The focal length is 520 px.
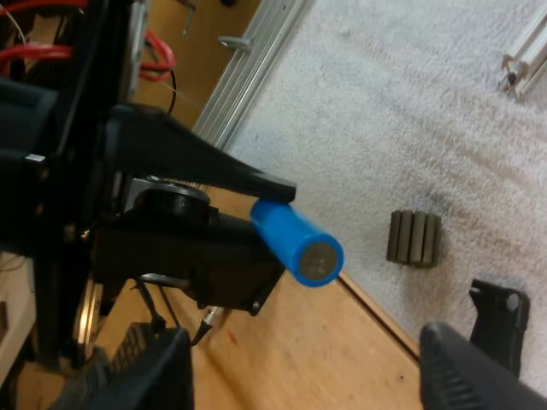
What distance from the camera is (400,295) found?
0.443m

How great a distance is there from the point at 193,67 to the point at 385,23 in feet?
6.055

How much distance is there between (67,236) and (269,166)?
429 millimetres

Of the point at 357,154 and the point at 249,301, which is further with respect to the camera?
the point at 249,301

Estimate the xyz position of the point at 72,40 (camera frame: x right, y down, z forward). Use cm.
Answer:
(-44.6, -37.1, 112.6)

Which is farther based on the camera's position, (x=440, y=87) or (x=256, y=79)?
(x=256, y=79)

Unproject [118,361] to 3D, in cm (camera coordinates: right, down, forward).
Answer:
(-23.0, 21.1, 74.5)

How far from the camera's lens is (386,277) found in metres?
0.458

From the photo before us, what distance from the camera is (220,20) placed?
7.186ft

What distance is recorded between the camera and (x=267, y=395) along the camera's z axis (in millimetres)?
529

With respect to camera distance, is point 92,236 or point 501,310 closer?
point 92,236

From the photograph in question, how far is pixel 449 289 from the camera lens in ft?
1.356

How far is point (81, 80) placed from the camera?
19.2 cm

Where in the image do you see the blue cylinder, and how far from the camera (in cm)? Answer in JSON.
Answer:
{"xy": [295, 243], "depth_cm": 17.0}

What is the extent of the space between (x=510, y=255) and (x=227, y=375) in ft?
1.098

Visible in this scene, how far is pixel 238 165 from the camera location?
0.205 m

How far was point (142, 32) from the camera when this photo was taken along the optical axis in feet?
0.687

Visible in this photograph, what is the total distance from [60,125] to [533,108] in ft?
1.144
